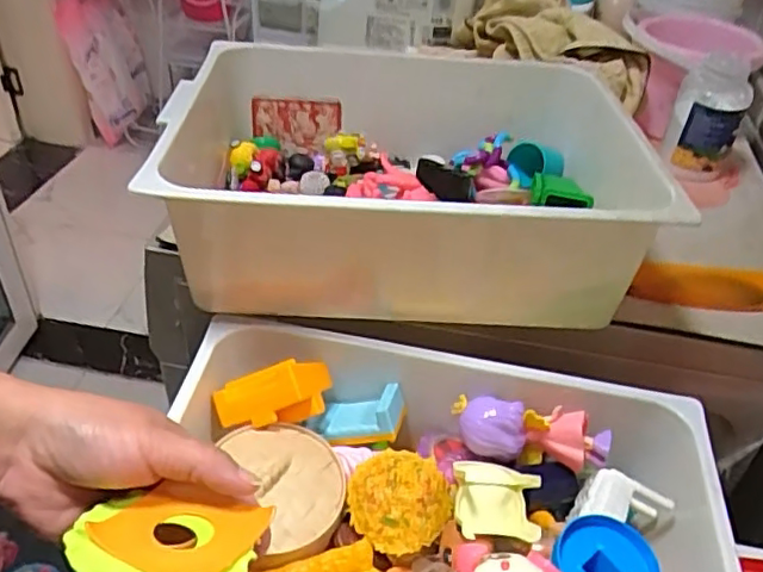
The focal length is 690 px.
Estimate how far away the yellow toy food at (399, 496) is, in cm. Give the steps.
Edges: (399, 450), (399, 557)
Physical size ≈ 7.2 cm
Size in pixels = 557 − 450 = 107 px
Distance from the camera = focal length × physical size / size in pixels = 690 × 7.2 / 107 = 46.4 cm
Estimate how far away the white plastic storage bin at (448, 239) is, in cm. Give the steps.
Edges: (130, 182), (699, 215)
Physical size ≈ 48.1 cm
Size in pixels = √((699 − 130)² + (215 − 182)²) = 570 px
Distance from the camera = focal length × physical size / size in pixels = 690 × 48.1 / 570 = 58.2 cm
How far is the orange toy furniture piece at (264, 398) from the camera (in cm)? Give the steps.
Edges: (217, 418), (330, 375)
Physical size ≈ 8.6 cm
Size in pixels = √((330 − 217)² + (418 − 375)²) = 121 px
Distance from the camera = focal length × physical size / size in pixels = 690 × 8.6 / 121 = 49.0 cm
